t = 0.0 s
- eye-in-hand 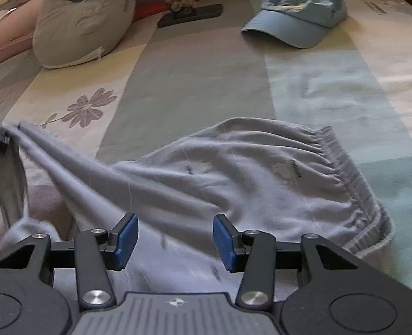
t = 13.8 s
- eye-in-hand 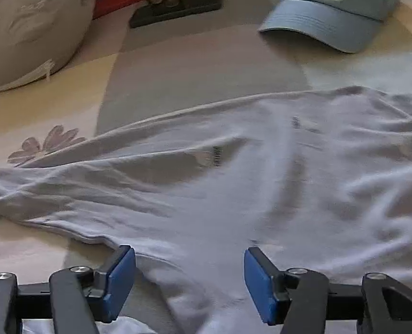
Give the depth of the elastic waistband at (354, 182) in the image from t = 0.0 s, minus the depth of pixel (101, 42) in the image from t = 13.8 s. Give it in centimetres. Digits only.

-31.8

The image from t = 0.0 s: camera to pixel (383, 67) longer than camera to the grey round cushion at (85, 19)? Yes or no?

no

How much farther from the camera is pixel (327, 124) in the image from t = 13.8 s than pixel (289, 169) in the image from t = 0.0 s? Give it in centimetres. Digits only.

6.4

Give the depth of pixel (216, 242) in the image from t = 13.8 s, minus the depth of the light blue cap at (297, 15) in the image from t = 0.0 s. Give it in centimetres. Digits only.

-15.7

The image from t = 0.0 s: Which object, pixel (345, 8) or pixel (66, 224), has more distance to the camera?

pixel (345, 8)

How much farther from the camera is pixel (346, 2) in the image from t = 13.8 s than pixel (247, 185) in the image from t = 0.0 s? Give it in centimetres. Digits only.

15.0

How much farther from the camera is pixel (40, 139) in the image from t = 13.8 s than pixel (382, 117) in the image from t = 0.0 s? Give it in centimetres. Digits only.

11.9

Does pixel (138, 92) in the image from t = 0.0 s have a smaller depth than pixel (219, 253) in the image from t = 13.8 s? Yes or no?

no

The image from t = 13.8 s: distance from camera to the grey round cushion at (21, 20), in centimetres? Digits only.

49.0

